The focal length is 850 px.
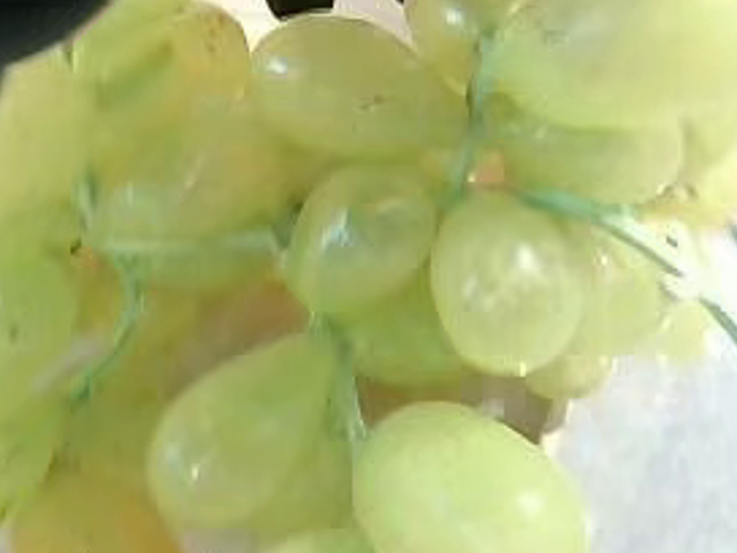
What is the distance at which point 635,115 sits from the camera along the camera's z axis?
0.098 meters

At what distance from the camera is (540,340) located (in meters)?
0.104

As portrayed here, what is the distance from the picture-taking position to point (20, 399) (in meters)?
0.120

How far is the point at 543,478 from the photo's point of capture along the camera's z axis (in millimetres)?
100

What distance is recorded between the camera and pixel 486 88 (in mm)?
109

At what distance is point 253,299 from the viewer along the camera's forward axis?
128mm

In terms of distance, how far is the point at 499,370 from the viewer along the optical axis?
10.9cm

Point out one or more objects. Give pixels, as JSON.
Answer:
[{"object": "grapes", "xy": [424, 329]}]

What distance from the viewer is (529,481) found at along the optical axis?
0.321 feet
